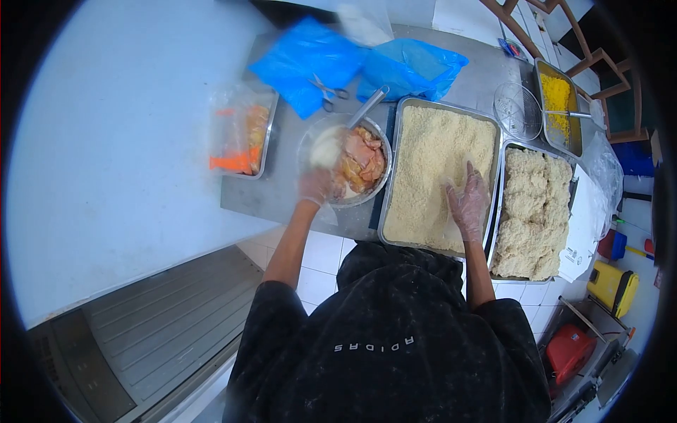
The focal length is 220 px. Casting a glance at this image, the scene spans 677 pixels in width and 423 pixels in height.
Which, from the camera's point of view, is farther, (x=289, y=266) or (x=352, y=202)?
(x=352, y=202)

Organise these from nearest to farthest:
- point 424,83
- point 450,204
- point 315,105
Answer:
point 424,83 < point 450,204 < point 315,105

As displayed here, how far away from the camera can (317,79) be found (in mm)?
556

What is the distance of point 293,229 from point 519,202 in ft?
1.807

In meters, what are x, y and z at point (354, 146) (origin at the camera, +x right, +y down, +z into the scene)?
(0.040, -0.167, 0.503)

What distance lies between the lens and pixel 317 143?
54.1cm

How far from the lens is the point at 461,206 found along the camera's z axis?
1.352ft

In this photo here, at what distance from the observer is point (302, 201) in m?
0.449

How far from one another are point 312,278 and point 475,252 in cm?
127.2

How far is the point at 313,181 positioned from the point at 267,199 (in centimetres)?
25.1

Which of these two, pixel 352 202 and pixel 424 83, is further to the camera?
pixel 352 202

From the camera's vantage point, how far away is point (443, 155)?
0.490 m

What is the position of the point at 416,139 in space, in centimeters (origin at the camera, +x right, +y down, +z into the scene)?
(19.8, -19.2, 49.7)

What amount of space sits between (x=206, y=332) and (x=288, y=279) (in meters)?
0.918

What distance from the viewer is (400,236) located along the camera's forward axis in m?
0.545

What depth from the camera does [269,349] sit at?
0.250 metres

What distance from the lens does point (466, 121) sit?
0.448 m

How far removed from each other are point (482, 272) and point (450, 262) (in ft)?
0.278

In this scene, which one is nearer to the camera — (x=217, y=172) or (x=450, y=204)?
(x=450, y=204)

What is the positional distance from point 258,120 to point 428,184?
534 mm

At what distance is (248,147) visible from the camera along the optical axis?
1.975 ft

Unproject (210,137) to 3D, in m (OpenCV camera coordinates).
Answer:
(-0.401, -0.247, 0.559)

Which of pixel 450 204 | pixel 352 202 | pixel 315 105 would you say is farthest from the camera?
pixel 315 105
